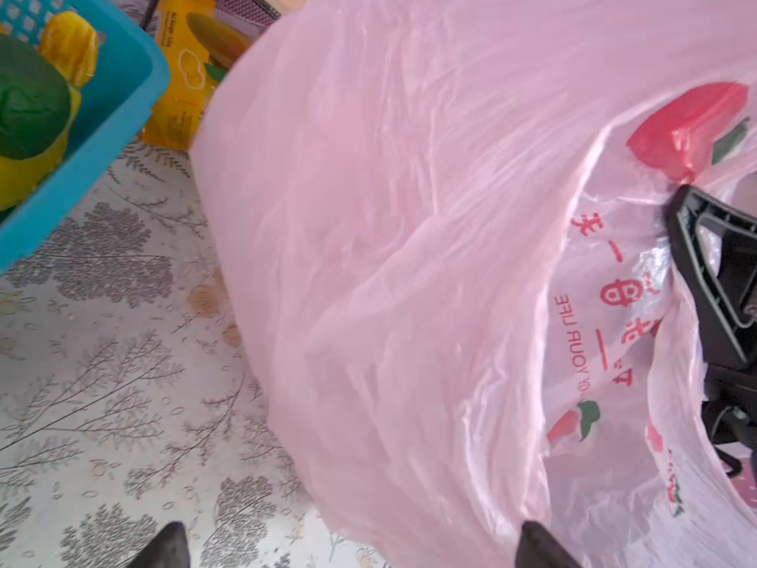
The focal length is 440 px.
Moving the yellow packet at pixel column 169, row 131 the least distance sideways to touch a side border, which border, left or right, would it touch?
Left
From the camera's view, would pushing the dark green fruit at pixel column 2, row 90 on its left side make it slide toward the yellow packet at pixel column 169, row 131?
Yes
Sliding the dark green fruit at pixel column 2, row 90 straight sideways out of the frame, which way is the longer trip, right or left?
Right
